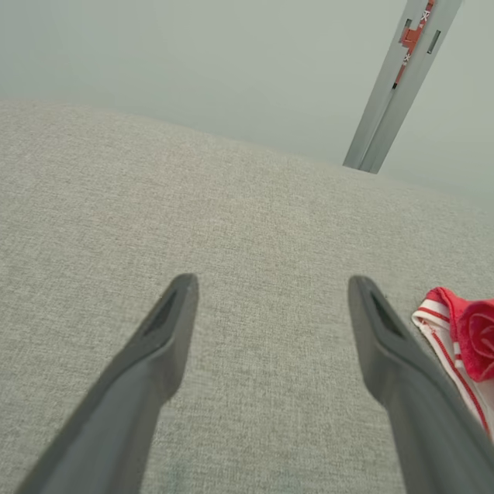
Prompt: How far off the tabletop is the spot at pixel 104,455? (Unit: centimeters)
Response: approximately 10.8cm

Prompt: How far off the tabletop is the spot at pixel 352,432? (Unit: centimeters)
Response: approximately 0.0cm

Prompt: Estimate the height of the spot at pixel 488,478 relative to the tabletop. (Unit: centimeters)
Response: approximately 12.2cm

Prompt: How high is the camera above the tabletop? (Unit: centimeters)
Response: approximately 17.6cm

